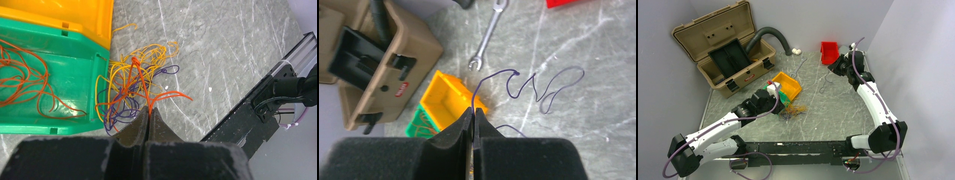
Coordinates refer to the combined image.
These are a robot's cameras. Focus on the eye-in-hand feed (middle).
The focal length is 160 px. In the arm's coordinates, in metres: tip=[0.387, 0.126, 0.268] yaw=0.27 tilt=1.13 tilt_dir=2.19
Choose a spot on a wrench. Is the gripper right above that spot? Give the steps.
Wrench: at (487, 37)
Spot straight below the gripper: (547, 111)
Offset right in the image ≈ -0.152 m
Offset up in the image ≈ 0.212 m
Image right, in the arm's axes = (cos(yaw), sin(yaw)) = (cos(0.27), sin(0.27)) = (0.964, 0.267)
Image up, in the arm's axes = (-sin(yaw), cos(yaw)) = (-0.267, 0.964)
Move = offset right × image right + offset up × image up = -0.152 × (0.964, 0.267) + 0.212 × (-0.267, 0.964) = (-0.203, 0.164) m
Target = tip + move = (0.387, 0.126) + (-0.203, 0.164) = (0.184, 0.290) m
Length of the move = √((-0.203)² + 0.164²) = 0.261 m
Lined up (within 0.02 m)? 0.261 ≥ 0.02, so no
